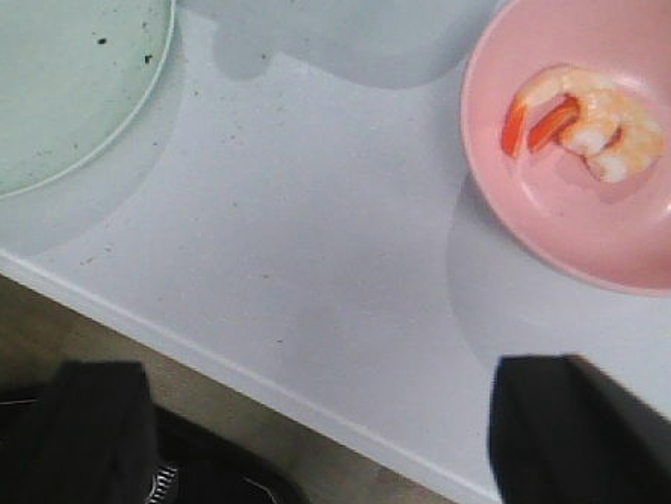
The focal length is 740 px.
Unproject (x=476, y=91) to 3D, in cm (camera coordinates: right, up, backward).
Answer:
(5.6, 6.4, -29.7)

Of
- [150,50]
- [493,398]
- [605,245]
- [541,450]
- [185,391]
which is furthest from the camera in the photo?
[185,391]

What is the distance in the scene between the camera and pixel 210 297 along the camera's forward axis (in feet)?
1.09

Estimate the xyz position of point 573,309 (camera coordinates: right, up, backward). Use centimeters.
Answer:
(10.2, -2.4, -32.9)

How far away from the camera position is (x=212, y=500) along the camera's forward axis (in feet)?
3.30

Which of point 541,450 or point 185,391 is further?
point 185,391

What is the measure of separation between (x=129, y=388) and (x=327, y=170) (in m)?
0.25

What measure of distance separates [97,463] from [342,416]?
0.24 metres

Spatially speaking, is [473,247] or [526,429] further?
[473,247]

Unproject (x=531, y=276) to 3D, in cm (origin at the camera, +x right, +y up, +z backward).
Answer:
(8.6, -1.0, -33.2)

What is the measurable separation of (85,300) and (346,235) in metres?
0.12

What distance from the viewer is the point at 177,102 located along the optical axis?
0.35 metres

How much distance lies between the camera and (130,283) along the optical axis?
13.12 inches

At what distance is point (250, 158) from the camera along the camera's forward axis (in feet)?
1.13

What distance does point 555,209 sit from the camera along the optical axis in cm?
32.9

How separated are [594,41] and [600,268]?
0.10 metres

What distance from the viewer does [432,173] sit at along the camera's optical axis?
0.34m

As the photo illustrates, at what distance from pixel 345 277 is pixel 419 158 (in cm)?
6.6

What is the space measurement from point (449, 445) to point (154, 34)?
231mm

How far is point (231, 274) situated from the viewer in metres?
0.33

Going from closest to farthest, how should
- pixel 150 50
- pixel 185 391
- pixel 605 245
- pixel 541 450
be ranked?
1. pixel 541 450
2. pixel 605 245
3. pixel 150 50
4. pixel 185 391

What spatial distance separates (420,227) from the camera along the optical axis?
0.34 m
